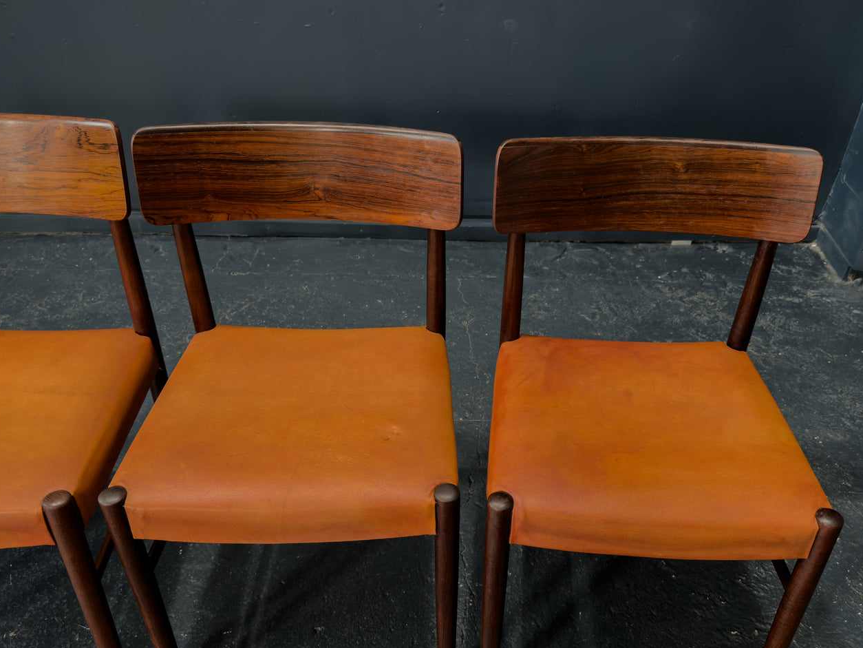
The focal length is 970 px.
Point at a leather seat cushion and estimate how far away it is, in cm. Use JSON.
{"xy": [294, 439], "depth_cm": 131.2}
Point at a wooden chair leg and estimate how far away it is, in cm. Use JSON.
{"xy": [90, 593], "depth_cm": 130.8}
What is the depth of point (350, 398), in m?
1.385
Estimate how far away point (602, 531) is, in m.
1.245
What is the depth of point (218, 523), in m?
1.248
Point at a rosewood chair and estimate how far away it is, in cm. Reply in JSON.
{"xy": [649, 396], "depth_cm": 140.5}
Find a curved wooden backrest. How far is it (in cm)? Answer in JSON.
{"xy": [296, 173], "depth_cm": 146.2}
